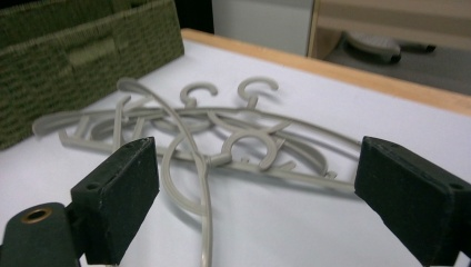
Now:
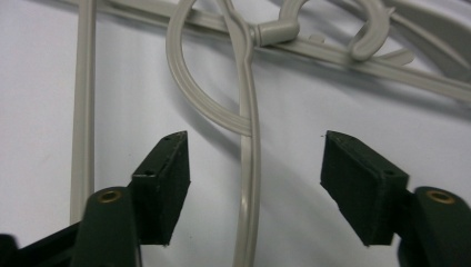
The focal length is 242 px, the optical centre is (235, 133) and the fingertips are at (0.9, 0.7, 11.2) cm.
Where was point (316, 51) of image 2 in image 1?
[243, 167]
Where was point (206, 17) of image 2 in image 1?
[182, 153]
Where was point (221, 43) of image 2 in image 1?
[193, 166]
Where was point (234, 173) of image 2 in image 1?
[199, 240]
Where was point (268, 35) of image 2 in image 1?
[215, 161]
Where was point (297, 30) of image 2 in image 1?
[230, 157]
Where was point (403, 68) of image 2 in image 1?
[291, 171]
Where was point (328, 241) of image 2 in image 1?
out of view
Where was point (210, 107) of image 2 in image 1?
[185, 202]
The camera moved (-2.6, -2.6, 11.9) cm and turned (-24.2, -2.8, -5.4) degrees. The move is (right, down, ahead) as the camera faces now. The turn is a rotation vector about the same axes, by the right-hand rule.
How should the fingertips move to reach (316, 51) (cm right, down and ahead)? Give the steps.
Same point in image 1: (243, 167)
Lens distortion: small
With the camera's turn undone = (243, 167) rotated by (24.2, 2.8, 5.4) degrees = (257, 64)
Parallax in x = 257 - 316 = -59 px
Pixels from centre = 257 - 235 = 22 px
Depth = (focal length × move right - pixels from centre × move ahead) / parallax = (242 × (-2.6) - 22 × 11.9) / (-59) = (-629.2 - 261.8) / (-59) = -891 / (-59) = 15.1 cm
Right of the camera = (x - centre x) × depth / focal length = (316 - 235) × 15.1 / 242 = 5.1 cm
Down from the camera = (y - centre y) × depth / focal length = (51 - 133) × 15.1 / 242 = -5.1 cm
From the fingertips = (right, down, depth) - fingertips = (5.1, -5.1, 15.1) - (0.9, 0.7, 11.2) = (4.2, -5.8, 3.9) cm
Between the fingers? no
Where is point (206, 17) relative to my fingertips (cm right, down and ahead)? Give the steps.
Same point in image 1: (182, 153)
Lens distortion: small
With the camera's turn undone = (182, 153) rotated by (24.2, 2.8, 5.4) degrees = (195, 43)
Parallax in y = 43 - 17 = 26 px
Pixels from centre = 43 - 133 = -90 px
Depth = (focal length × move down - pixels from centre × move ahead) / parallax = (242 × (-2.6) - (-90) × 11.9) / 26 = (-629.2 - (-1071)) / 26 = 441.8 / 26 = 17.0 cm
Right of the camera = (x - centre x) × depth / focal length = (206 - 235) × 17.0 / 242 = -2.0 cm
Down from the camera = (y - centre y) × depth / focal length = (17 - 133) × 17.0 / 242 = -8.1 cm
From the fingertips = (right, down, depth) - fingertips = (-2.0, -8.1, 17.0) - (0.9, 0.7, 11.2) = (-2.9, -8.8, 5.8) cm
Between the fingers? no
